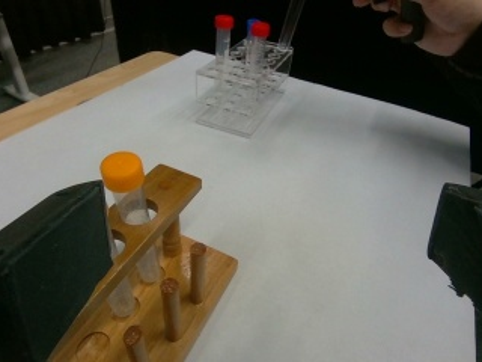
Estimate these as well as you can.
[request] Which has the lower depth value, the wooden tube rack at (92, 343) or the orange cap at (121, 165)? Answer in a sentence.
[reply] Of the wooden tube rack at (92, 343) and the orange cap at (121, 165), the shallower in depth is the orange cap.
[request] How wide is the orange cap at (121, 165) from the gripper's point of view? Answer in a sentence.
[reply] The real-world width of the orange cap at (121, 165) is close to 1.9 centimetres.
